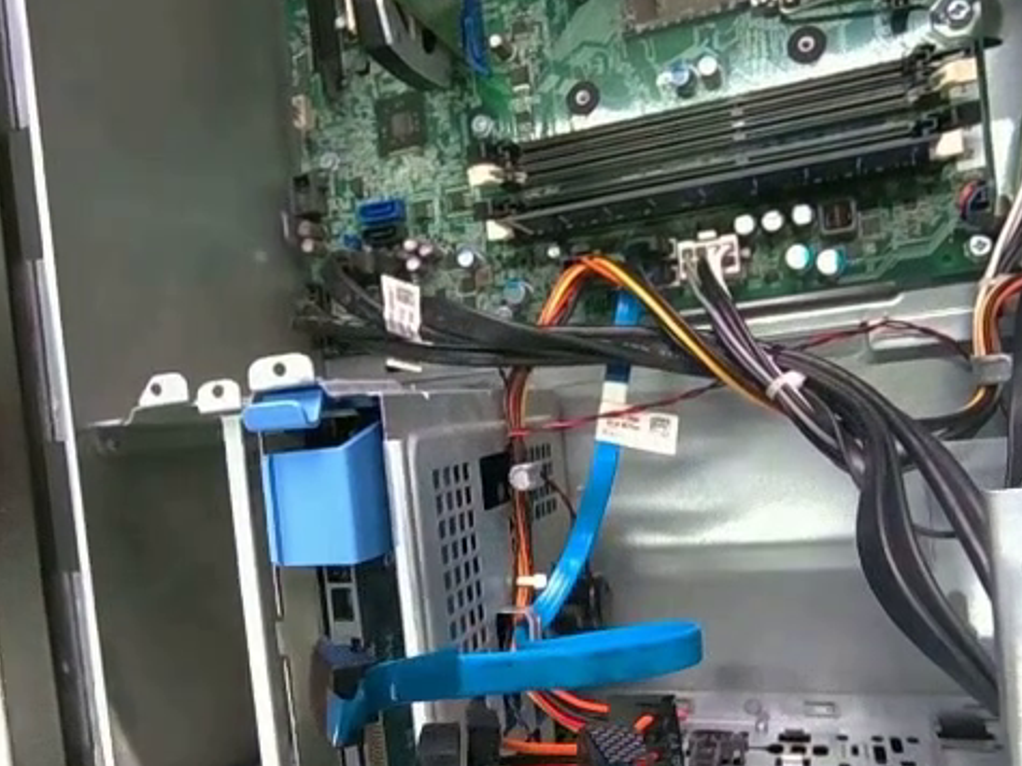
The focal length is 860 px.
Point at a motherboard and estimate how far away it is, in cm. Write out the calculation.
Location: (739, 89)
Opposite edges: (293, 112), (980, 112)
Apparent size = 980 - 293 = 687 px
True size ≈ 24.2 cm
Depth = focal length · true size / apparent size = 860 · 24.2 / 687 = 30.3 cm
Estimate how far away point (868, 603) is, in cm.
29.5
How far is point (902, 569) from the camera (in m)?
0.183
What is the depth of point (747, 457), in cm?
30.9
